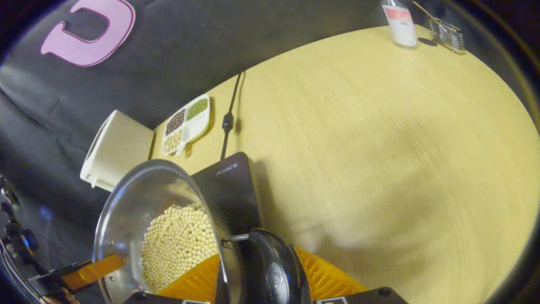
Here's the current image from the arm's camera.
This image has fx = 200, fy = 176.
What's the distance from my viewpoint to pixel (380, 93)?
A) 10.2 in
B) 4.8 in
C) 21.7 in
D) 46.4 in
A
which is deeper pixel (118, 245) or pixel (351, 288)
A) pixel (118, 245)
B) pixel (351, 288)
A
Along the viewing direction, how far away is pixel (269, 137)?
A) 12.2 in
B) 24.5 in
C) 6.0 in
A
Which is at a greater distance from the camera, pixel (318, 83) or pixel (361, 174)?
A) pixel (361, 174)
B) pixel (318, 83)
B
Let me check the distance from pixel (109, 185) to pixel (361, 174).
A) 9.4 in
B) 95.1 in
C) 44.0 in
D) 20.4 in
D
Estimate the camera's range to pixel (109, 185).
A) 26.3 in
B) 13.3 in
C) 9.4 in
D) 18.7 in
B
